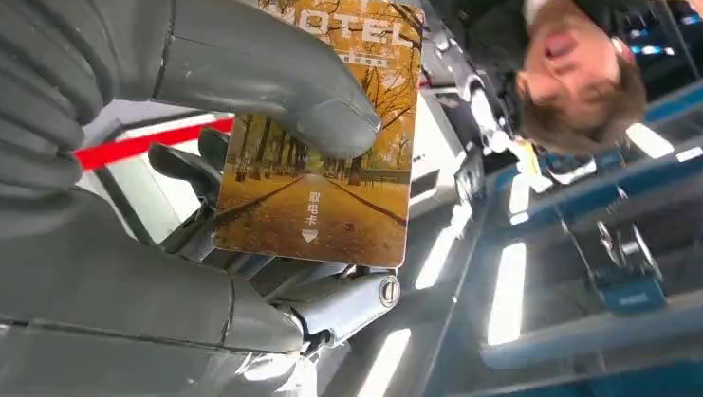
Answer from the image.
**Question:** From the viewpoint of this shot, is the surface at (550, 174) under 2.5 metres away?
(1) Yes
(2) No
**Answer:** (1)

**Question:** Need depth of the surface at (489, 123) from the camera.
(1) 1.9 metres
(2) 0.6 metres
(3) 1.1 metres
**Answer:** (1)

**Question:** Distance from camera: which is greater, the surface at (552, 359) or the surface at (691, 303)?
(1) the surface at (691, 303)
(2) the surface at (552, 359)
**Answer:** (2)

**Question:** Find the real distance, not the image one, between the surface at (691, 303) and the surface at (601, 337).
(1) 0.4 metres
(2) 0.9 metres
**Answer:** (1)

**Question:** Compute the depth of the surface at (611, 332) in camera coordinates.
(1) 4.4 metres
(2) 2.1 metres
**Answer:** (2)

